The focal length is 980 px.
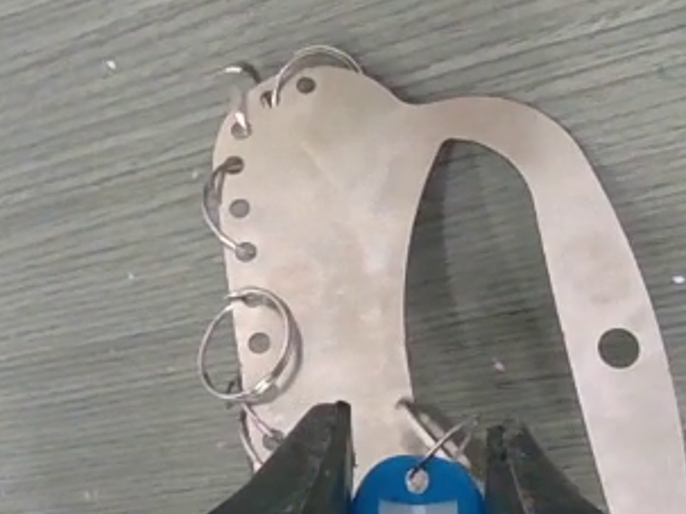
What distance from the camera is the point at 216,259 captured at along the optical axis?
24.7cm

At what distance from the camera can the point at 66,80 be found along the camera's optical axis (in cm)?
25.9

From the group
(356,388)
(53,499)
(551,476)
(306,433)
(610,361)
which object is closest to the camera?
(551,476)

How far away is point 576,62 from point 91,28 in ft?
0.401

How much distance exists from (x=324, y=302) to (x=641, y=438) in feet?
0.262

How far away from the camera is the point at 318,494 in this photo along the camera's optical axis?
11.0cm

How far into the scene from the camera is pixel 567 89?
208mm

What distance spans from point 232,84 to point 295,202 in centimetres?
3.2

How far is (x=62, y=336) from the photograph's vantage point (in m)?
0.269

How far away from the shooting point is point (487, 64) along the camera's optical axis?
21.4 centimetres

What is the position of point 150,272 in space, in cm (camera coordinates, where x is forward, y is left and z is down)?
(25.5, 4.8, 0.4)

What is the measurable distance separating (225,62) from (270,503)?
0.502 ft

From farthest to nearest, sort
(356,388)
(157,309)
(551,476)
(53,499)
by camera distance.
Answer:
(53,499) → (157,309) → (356,388) → (551,476)

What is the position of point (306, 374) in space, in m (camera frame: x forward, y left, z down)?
(0.236, 0.008, 0.028)

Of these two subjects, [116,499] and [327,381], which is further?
[116,499]

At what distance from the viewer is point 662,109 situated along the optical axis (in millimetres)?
200

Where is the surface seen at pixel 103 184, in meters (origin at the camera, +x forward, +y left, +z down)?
(0.258, 0.060, -0.018)

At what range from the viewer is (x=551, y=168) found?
20.8 cm

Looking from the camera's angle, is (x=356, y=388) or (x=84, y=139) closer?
(x=356, y=388)

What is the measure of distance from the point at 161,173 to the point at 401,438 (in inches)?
3.51

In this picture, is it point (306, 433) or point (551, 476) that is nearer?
point (551, 476)

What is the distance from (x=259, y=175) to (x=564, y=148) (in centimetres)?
7.3

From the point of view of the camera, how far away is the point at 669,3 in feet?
0.648
